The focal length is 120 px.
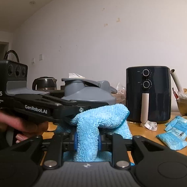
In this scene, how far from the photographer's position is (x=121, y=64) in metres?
1.076

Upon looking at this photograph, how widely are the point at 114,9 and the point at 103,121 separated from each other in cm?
131.4

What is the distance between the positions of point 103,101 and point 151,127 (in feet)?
1.391

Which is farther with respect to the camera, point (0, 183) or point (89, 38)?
point (89, 38)

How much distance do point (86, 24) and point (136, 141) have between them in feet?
4.663

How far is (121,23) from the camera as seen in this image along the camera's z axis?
1035mm

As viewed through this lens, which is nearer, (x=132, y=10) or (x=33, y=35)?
(x=132, y=10)

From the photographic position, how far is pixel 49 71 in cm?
158.3

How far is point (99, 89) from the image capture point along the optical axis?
194 mm

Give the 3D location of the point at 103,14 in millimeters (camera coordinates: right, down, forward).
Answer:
(113, -841, 1121)

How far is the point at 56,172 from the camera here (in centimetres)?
4.9

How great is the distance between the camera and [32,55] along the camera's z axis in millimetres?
1791

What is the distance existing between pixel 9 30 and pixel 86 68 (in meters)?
2.399

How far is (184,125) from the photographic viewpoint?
14.99 inches

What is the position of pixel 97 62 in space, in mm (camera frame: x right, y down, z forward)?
(45, -305, 1200)

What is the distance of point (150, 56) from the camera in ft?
3.070

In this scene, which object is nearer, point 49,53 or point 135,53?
point 135,53
